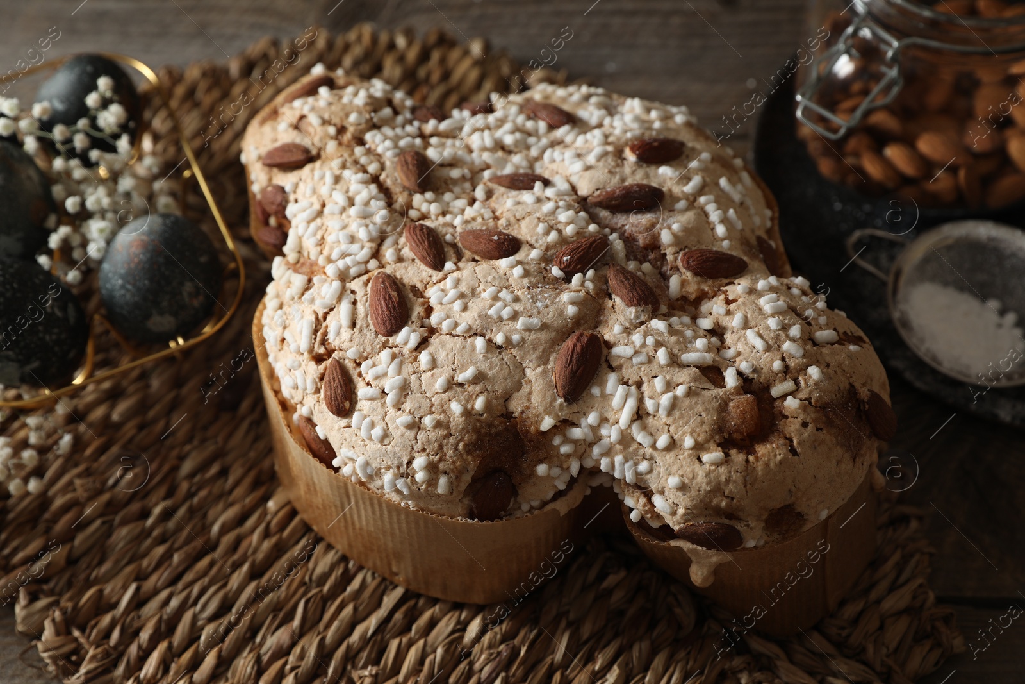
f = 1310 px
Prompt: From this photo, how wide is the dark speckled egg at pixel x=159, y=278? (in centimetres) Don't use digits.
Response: four centimetres

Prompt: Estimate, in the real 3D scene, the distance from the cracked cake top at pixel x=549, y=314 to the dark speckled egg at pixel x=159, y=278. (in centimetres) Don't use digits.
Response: fourteen centimetres

